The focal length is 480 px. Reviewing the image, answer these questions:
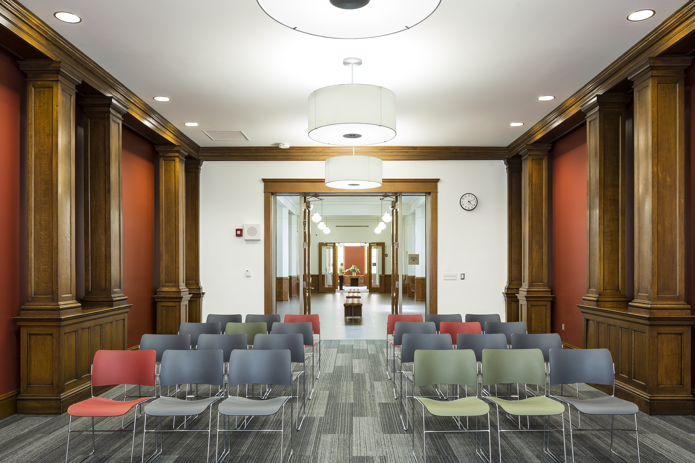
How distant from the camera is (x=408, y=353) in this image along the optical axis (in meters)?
4.89

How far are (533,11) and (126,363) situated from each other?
180 inches

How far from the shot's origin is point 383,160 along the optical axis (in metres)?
9.34

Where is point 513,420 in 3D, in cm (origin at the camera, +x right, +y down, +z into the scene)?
(156, 177, 453)

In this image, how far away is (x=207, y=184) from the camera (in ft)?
30.7

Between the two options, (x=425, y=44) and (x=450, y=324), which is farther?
(x=450, y=324)

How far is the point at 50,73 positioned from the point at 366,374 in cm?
500

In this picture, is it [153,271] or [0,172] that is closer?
[0,172]

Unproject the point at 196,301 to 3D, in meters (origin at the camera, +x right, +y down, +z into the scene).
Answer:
(-2.81, 1.31, 9.05)

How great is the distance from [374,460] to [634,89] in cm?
451

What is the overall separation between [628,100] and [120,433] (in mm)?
6348

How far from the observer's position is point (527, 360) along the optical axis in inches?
159

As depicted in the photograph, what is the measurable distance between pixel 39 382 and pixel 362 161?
14.0ft

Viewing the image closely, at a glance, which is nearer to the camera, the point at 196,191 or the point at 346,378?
the point at 346,378

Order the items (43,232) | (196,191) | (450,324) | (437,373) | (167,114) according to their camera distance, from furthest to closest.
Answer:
(196,191)
(167,114)
(450,324)
(43,232)
(437,373)

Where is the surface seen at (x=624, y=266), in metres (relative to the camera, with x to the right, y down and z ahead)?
(3.22, 0.41, 5.60)

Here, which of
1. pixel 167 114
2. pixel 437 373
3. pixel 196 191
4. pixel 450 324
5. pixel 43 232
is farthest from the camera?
pixel 196 191

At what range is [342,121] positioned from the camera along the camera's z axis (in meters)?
4.14

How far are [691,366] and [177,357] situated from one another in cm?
476

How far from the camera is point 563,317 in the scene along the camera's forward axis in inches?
305

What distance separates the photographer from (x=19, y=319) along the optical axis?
15.2ft

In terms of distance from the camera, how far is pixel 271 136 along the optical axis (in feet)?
27.6

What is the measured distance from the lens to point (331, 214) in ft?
64.5
